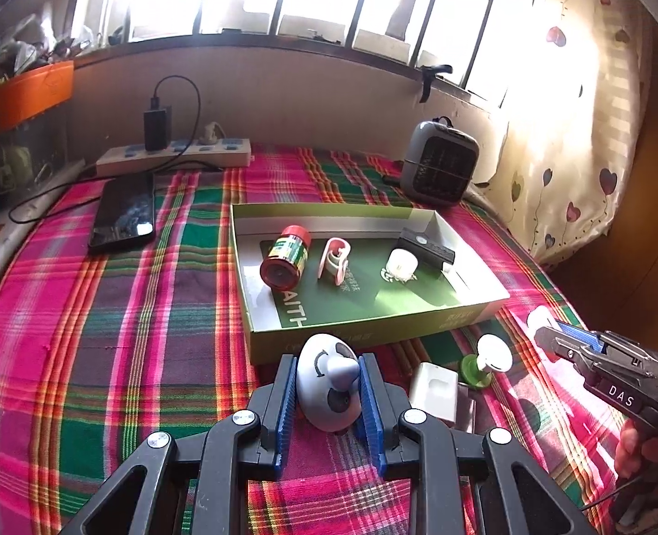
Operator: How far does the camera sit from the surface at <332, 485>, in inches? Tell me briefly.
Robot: About 4.8 in from the camera.
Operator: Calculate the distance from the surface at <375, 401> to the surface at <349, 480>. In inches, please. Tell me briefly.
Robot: It's about 3.4 in.
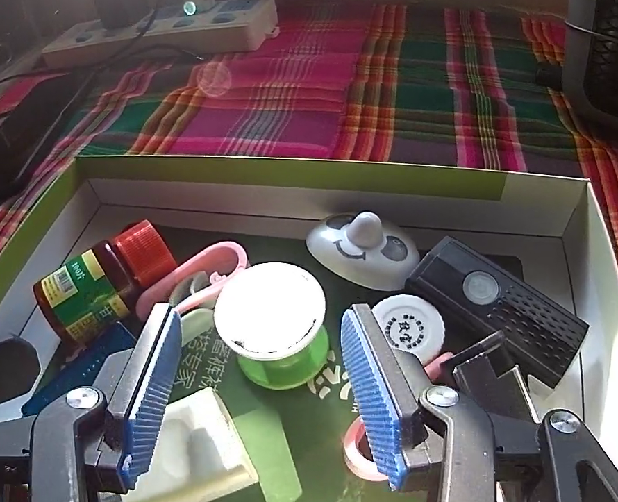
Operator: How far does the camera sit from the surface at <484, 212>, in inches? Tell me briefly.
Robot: About 6.5 in from the camera.
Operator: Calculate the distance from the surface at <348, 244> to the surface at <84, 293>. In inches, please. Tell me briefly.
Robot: It's about 3.9 in.
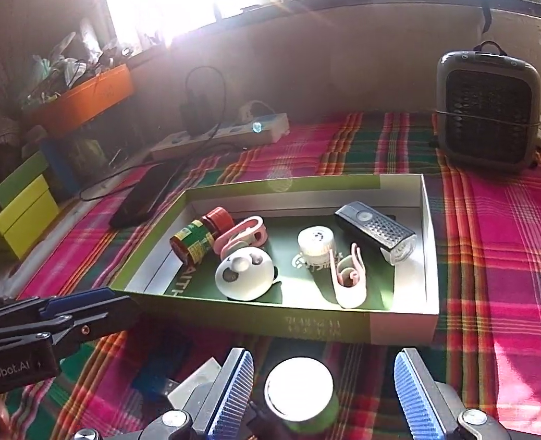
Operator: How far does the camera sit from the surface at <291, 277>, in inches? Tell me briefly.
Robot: About 9.4 in from the camera.
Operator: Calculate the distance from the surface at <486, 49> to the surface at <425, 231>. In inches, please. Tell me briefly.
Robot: It's about 10.1 in.
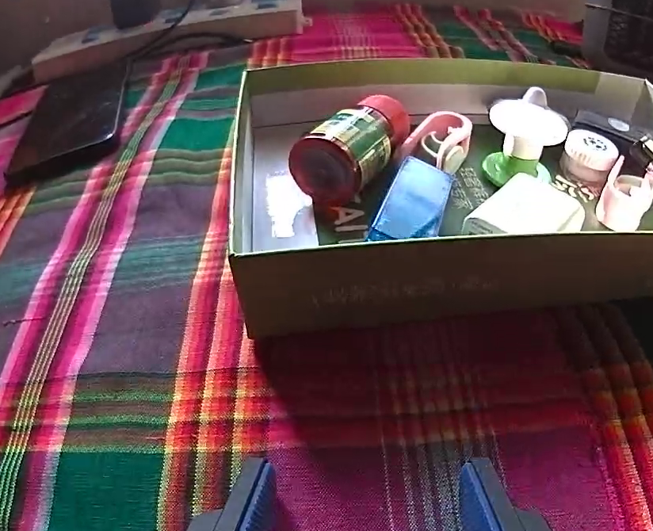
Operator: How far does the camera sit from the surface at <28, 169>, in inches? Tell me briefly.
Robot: About 9.4 in from the camera.
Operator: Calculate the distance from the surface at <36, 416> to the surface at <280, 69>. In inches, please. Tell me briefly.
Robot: It's about 7.5 in.
